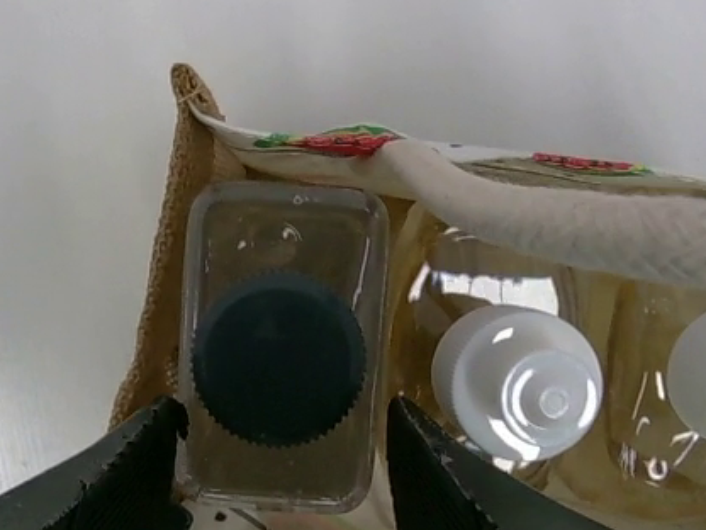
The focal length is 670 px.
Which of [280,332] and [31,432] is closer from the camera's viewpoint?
[280,332]

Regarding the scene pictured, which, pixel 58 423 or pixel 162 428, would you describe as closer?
pixel 162 428

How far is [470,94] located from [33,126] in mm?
198

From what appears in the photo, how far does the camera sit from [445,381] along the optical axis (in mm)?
136

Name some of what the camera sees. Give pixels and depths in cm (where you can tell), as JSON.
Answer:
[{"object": "square clear bottle", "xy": [282, 245]}, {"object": "cream rope handle", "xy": [599, 226]}, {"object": "canvas bag", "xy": [150, 349], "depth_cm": 17.6}]

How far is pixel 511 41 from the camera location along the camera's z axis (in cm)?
31.2

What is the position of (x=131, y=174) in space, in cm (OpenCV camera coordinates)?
(-10.0, -4.1, 29.6)

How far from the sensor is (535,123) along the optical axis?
1.025 feet

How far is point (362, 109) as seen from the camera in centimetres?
30.5

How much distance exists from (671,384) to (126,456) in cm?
11.8

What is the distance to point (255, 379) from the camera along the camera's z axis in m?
0.12

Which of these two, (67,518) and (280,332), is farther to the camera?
(280,332)

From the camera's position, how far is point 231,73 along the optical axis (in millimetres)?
301

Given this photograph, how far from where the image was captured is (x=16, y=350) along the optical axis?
29.1 centimetres

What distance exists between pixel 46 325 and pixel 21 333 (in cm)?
1.3

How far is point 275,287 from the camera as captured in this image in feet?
0.42

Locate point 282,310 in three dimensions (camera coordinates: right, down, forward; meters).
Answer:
(-0.014, 0.009, 0.127)

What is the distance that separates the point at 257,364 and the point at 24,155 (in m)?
0.22
